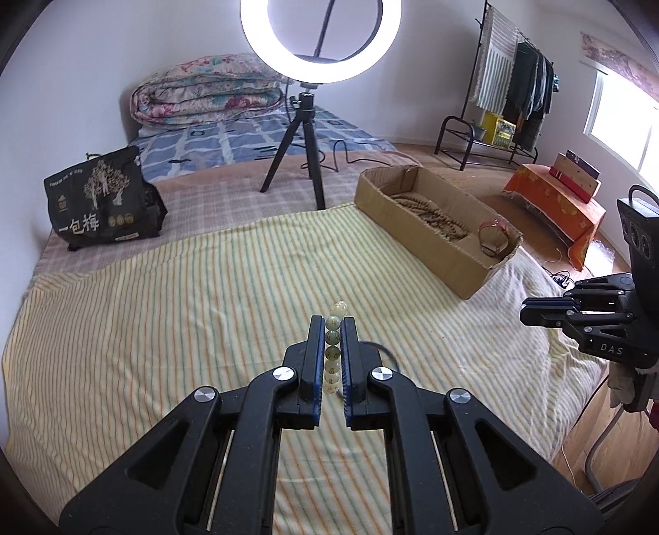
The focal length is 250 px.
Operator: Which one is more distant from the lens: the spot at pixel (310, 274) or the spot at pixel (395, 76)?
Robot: Of the pair the spot at pixel (310, 274) and the spot at pixel (395, 76), the one farther out is the spot at pixel (395, 76).
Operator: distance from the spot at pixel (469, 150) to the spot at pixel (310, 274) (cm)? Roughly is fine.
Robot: The distance separating the spot at pixel (469, 150) and the spot at pixel (310, 274) is roughly 186 centimetres.
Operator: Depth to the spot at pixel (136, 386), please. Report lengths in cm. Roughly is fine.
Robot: In this image, the depth of the spot at pixel (136, 386) is roughly 17 centimetres.
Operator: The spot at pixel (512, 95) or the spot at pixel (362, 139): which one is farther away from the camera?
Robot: Between the spot at pixel (512, 95) and the spot at pixel (362, 139), the greater distance from the camera belongs to the spot at pixel (512, 95).
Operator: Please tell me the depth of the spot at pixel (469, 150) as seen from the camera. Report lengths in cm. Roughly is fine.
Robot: From where the picture was taken, the spot at pixel (469, 150) is about 158 centimetres away.
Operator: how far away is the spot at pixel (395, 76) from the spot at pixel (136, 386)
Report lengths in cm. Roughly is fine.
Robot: From the spot at pixel (136, 386) to the spot at pixel (395, 76) it is 215 centimetres.
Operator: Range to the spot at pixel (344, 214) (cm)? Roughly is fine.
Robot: The spot at pixel (344, 214) appears at a camera distance of 42 centimetres.
